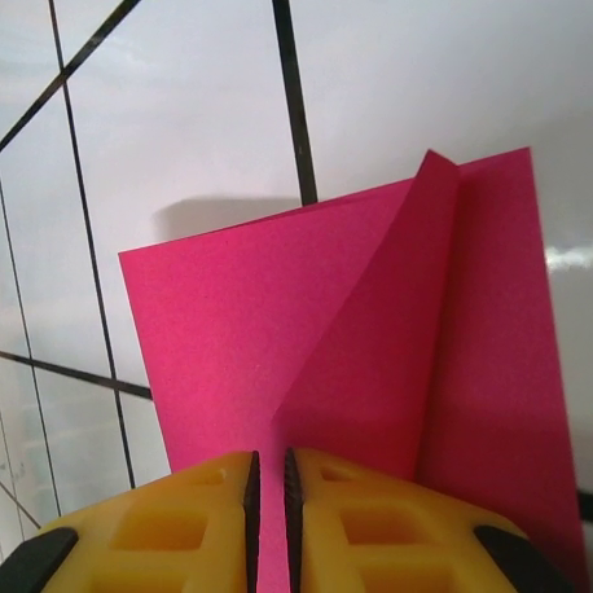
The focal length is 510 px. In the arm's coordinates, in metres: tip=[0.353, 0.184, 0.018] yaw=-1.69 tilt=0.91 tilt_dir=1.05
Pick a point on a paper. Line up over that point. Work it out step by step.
Paper: at (291, 328)
Spot straight below the gripper: (285, 471)
Offset right in the picture ≈ 0.003 m
Offset up in the picture ≈ 0.028 m
Picture right, in the arm's axes = (cos(yaw), sin(yaw)) = (cos(-1.69), sin(-1.69)) = (-0.119, -0.993)
Picture up, in the arm's axes = (-sin(yaw), cos(yaw)) = (0.993, -0.119)
Move = offset right × picture right + offset up × picture up = 0.003 × (-0.119, -0.993) + 0.028 × (0.993, -0.119) = (0.027, -0.006) m
Goal = tip + move = (0.353, 0.184) + (0.027, -0.006) = (0.380, 0.178) m
Length of the move = √(0.027² + (-0.006)²) = 0.028 m
Lined up already (within 0.02 m)? 0.028 ≥ 0.02, so no
